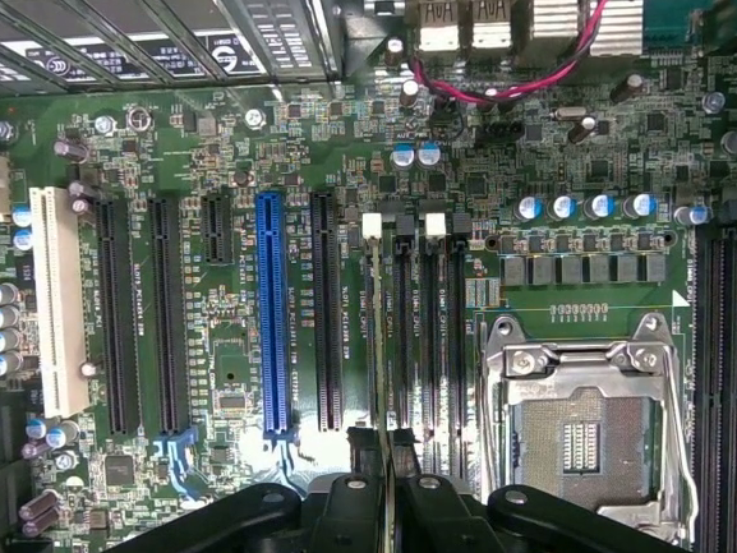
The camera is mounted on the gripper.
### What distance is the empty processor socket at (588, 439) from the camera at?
About 19.2 cm from the camera.

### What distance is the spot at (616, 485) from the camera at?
About 19.2 cm from the camera.

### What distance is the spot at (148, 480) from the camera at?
About 19.9 cm from the camera.

